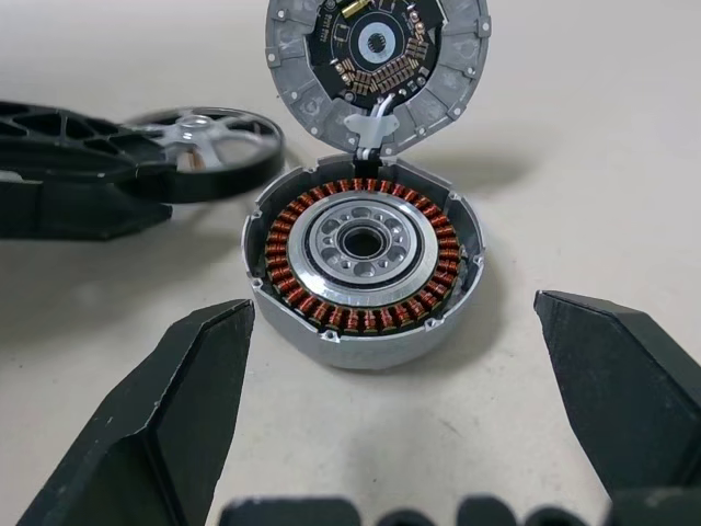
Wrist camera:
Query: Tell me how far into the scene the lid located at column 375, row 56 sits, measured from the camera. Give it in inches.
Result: around 7.0 inches
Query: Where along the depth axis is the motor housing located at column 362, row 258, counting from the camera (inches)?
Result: around 6.5 inches
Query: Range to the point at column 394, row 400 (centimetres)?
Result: around 15.6 centimetres
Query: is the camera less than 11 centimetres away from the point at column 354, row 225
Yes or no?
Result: no
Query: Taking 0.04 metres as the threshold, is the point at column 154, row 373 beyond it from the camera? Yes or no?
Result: yes
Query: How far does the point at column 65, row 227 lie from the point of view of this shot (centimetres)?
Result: around 16.4 centimetres
